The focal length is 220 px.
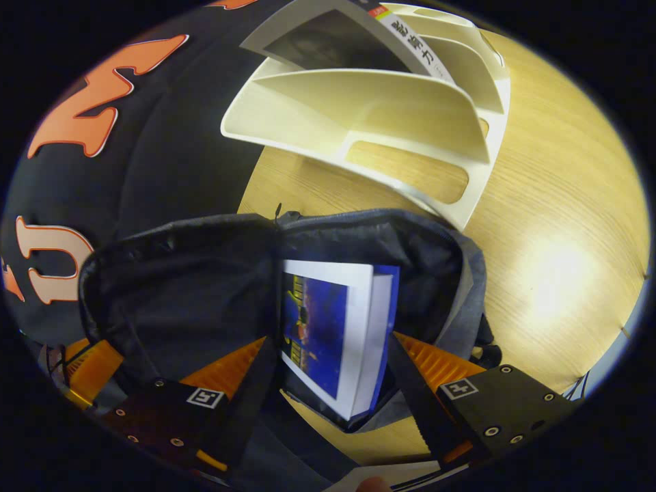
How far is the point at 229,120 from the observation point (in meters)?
0.184

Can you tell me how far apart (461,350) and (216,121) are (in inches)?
23.46

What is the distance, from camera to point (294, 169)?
398mm

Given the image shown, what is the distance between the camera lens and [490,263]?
16.7cm

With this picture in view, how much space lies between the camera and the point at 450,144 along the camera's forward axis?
0.576 ft

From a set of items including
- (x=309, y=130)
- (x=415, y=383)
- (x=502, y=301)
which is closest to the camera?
(x=415, y=383)

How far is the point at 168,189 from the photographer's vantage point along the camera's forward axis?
420mm

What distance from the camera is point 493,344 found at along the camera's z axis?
0.493 feet

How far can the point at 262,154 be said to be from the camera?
505 millimetres

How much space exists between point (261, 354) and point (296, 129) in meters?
0.273

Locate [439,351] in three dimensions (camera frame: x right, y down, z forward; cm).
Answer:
(6.5, 6.9, 10.1)

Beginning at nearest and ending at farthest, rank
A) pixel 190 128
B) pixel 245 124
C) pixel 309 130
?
pixel 245 124 → pixel 309 130 → pixel 190 128

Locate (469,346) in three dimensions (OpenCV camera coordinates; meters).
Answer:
(0.116, 0.092, 0.133)

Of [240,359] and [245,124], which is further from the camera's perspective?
[245,124]

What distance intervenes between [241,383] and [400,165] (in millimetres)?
269

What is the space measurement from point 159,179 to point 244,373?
1.750 feet

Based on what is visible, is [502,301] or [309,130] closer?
[502,301]

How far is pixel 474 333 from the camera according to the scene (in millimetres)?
135

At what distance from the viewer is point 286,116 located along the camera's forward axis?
222mm

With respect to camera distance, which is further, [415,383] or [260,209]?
[260,209]

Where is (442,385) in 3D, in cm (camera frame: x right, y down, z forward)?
(4.8, 6.4, 6.3)

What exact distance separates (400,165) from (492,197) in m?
0.113

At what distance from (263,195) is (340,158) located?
250 mm
